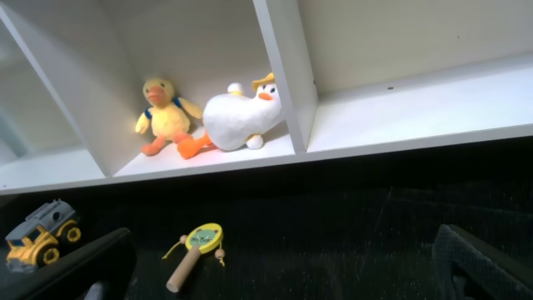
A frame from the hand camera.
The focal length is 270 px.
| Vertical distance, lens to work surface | 24.2 centimeters |
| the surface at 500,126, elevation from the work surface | 8.4 centimeters |
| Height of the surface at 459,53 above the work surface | 10.2 centimeters |
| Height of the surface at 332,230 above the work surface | 0.0 centimeters |
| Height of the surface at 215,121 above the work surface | 13.4 centimeters |
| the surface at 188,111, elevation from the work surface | 12.4 centimeters |
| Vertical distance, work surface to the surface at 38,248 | 4.3 centimeters |
